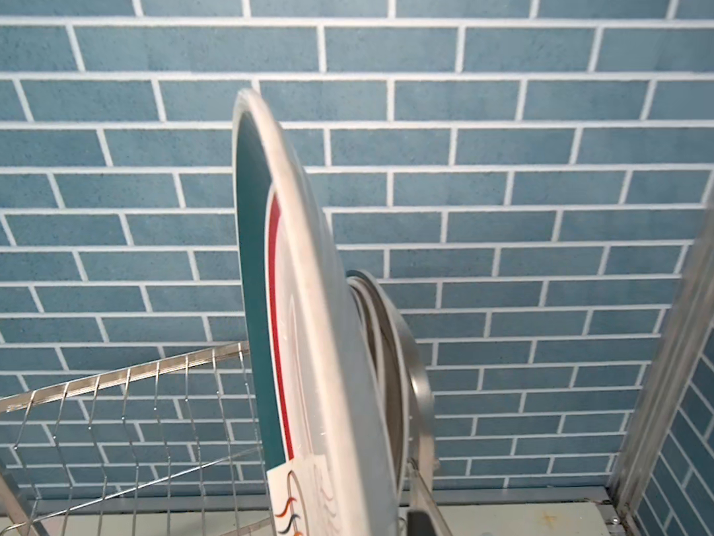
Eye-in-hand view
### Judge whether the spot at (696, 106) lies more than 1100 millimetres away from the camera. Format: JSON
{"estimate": false}

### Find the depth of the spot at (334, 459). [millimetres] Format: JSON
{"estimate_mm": 70}

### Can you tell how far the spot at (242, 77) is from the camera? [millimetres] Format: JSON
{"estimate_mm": 422}

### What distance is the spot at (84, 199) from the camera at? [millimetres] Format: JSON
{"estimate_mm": 479}

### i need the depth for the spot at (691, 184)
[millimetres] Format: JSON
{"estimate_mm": 457}

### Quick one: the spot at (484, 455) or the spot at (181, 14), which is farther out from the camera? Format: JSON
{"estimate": "spot at (484, 455)"}

